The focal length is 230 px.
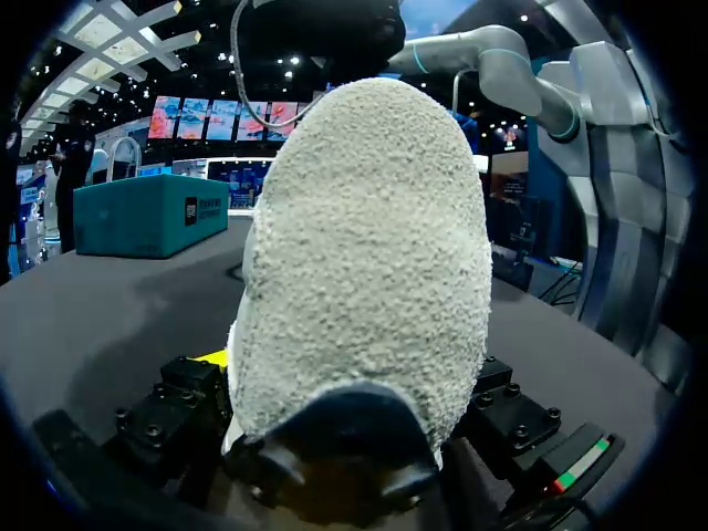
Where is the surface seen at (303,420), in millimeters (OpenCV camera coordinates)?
(-10, 35, 44)

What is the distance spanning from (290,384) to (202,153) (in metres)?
6.330

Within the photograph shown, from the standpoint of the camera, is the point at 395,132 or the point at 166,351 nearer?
the point at 395,132

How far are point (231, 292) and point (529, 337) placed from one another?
1.050ft

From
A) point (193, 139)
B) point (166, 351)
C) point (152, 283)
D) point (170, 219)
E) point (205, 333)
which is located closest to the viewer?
point (166, 351)

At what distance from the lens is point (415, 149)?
0.051 m

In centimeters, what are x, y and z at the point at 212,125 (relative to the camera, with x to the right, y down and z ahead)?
(-331.9, -346.2, 436.1)

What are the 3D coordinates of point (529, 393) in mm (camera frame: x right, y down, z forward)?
(127, 89, 107)

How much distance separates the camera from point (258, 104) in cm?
441.4

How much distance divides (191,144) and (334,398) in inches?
256.17

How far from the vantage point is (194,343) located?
136 millimetres

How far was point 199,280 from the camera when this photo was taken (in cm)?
24.6

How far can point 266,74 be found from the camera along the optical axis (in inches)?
162.62

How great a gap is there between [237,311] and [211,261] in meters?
0.177

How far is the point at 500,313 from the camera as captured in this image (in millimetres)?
240

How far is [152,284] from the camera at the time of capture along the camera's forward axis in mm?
209

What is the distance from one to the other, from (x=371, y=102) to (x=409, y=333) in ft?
0.189

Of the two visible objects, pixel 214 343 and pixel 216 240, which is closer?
pixel 214 343

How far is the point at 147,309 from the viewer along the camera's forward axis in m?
0.160

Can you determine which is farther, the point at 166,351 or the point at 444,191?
the point at 166,351

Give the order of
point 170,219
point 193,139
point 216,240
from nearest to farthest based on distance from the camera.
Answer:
point 170,219 < point 216,240 < point 193,139

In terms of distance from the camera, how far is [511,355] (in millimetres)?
153

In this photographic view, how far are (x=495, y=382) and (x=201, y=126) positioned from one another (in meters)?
6.582
